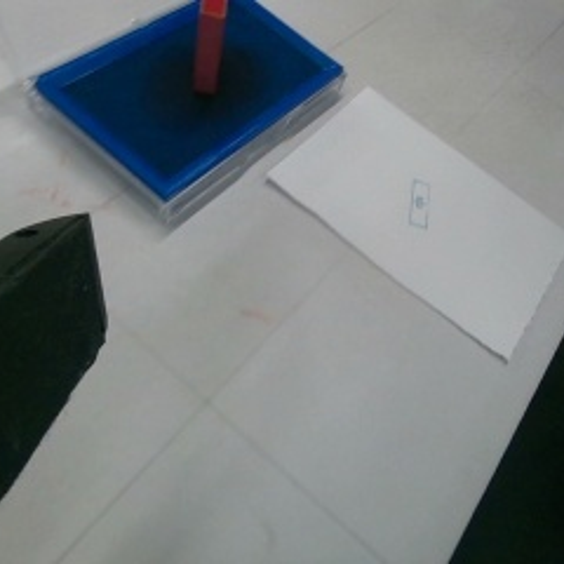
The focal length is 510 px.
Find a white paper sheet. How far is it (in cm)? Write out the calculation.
Location: (464, 243)
Edge pixels: (316, 134), (539, 299)
Size in pixels = √((539 - 316)² + (299 - 134)²) = 277 px
True size ≈ 14.4 cm
Distance = focal length · true size / size in pixels = 510 · 14.4 / 277 = 26.5 cm
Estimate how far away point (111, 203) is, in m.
0.222
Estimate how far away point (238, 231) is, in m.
0.232
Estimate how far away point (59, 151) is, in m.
0.228
